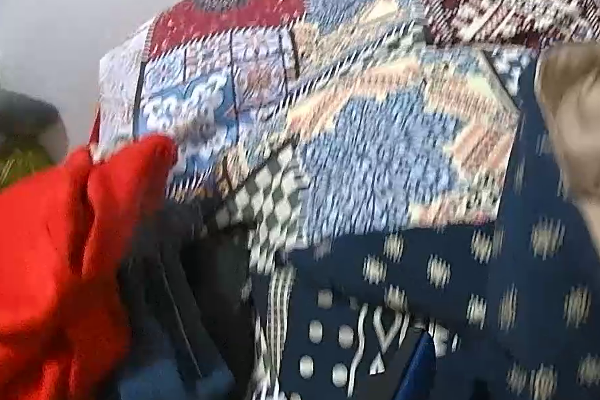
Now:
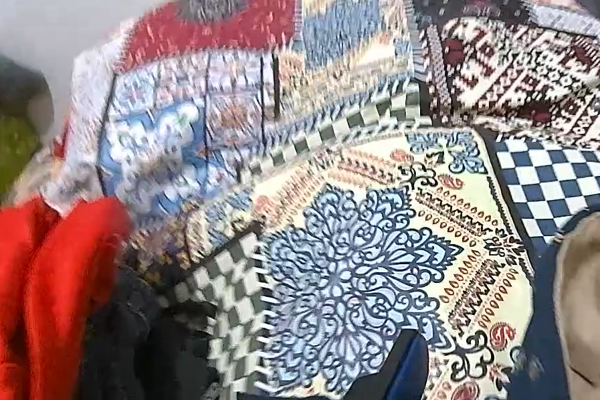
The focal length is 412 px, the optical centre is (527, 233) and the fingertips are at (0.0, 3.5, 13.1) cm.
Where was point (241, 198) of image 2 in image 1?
[275, 126]
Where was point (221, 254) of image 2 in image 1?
[260, 173]
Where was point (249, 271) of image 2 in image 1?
[286, 177]
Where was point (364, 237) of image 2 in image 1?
[386, 125]
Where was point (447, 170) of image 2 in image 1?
[452, 75]
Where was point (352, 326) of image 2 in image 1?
[379, 189]
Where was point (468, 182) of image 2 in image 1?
[471, 81]
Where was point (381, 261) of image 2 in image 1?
[402, 137]
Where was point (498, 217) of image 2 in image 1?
[499, 100]
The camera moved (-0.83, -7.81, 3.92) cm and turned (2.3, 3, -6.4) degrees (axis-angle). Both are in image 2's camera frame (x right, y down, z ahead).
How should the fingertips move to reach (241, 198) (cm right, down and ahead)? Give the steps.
In image 1: (275, 126)
Lens distortion: too large to triangulate
Estimated depth: about 24.5 cm
Right of the camera: about -20.8 cm
Down from the camera: about -2.5 cm
Offset = (right, down, depth) - fingertips = (-20.8, -2.5, 24.5) - (0.0, 3.5, 13.1) = (-20.8, -6.0, 11.4) cm
Between the fingers? no
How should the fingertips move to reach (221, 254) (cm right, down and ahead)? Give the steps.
In image 1: (260, 173)
Lens distortion: too large to triangulate
Estimated depth: about 23.4 cm
Right of the camera: about -21.9 cm
Down from the camera: about 1.5 cm
Offset = (right, down, depth) - fingertips = (-21.9, 1.5, 23.4) - (0.0, 3.5, 13.1) = (-21.9, -2.0, 10.3) cm
Between the fingers? no
